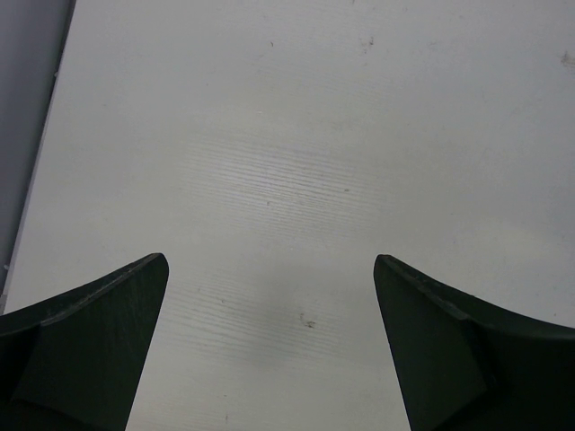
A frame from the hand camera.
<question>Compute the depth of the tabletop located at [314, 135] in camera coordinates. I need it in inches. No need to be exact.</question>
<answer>Somewhere near 13 inches.</answer>
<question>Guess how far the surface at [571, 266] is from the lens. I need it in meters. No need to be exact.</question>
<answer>0.33 meters or so.</answer>
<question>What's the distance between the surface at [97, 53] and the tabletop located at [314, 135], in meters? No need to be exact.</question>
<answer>approx 0.22 meters</answer>
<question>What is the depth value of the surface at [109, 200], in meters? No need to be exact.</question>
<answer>Its depth is about 0.33 meters.</answer>
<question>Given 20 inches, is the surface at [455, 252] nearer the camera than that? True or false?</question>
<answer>True.</answer>
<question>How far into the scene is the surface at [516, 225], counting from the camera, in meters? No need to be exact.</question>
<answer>Roughly 0.33 meters.</answer>
